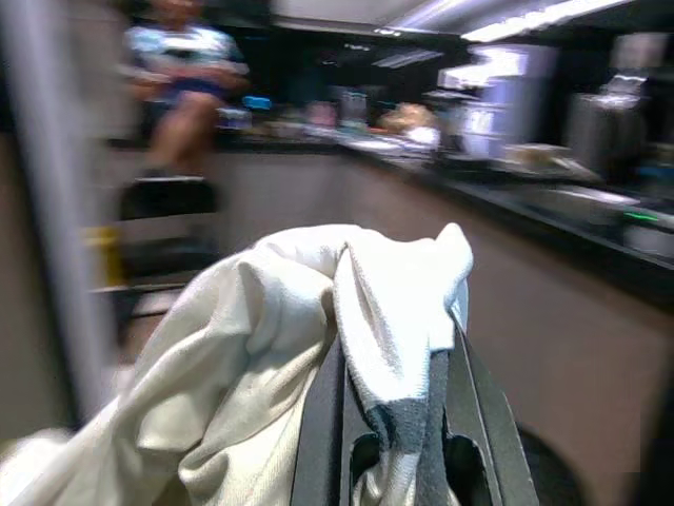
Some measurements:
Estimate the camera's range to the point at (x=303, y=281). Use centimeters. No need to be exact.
10 cm.
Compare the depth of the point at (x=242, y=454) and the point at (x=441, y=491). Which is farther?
The point at (x=242, y=454).
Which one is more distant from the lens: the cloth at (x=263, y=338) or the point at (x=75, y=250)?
The point at (x=75, y=250).
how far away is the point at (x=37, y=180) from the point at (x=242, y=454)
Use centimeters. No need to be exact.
99 cm.
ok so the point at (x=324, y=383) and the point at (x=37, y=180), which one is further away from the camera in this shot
The point at (x=37, y=180).
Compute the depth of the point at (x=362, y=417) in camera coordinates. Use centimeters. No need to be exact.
7 cm.
